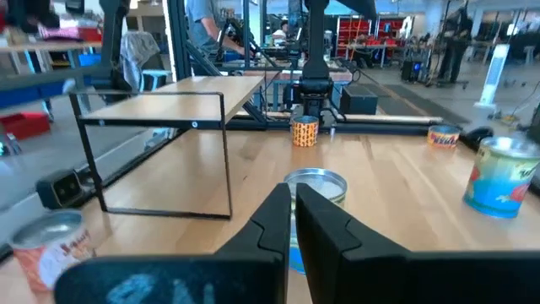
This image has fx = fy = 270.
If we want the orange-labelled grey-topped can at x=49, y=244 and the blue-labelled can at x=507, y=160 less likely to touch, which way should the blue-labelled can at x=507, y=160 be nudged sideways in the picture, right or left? right
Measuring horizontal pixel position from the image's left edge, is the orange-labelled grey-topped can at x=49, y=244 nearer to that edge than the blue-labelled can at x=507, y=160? yes
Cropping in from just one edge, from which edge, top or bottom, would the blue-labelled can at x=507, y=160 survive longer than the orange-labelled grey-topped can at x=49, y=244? bottom
